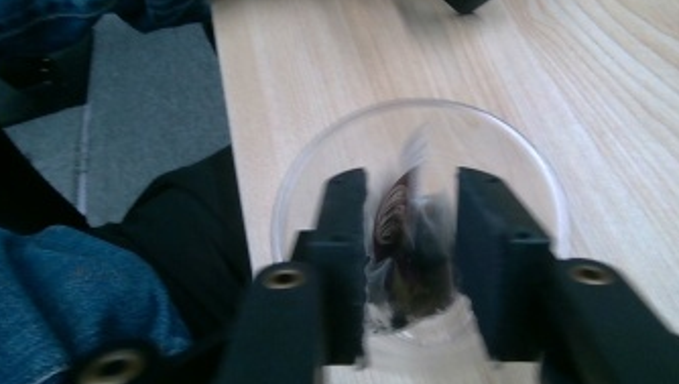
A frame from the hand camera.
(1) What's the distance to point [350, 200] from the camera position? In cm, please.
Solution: Roughly 9.1 cm.
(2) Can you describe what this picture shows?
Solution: Two black gripper jaws are around a small brown item in clear wrapping, over a clear round container on a light wooden table, with someone's dark and denim clothing at the left.
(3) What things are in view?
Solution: Gripper jaws, clear round container, small wrapped item, wooden table, clothing, grey floor
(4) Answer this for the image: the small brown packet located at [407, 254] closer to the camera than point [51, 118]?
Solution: Yes
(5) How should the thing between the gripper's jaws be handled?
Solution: Gently, without crushing it
